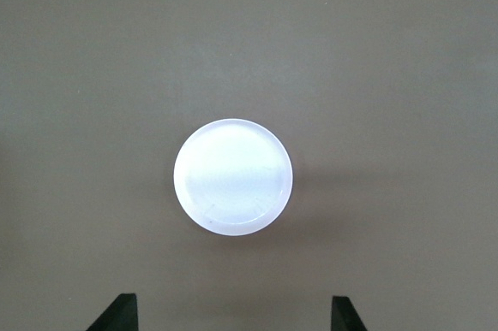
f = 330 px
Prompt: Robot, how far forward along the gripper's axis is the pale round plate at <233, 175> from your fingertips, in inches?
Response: About 14.8 in

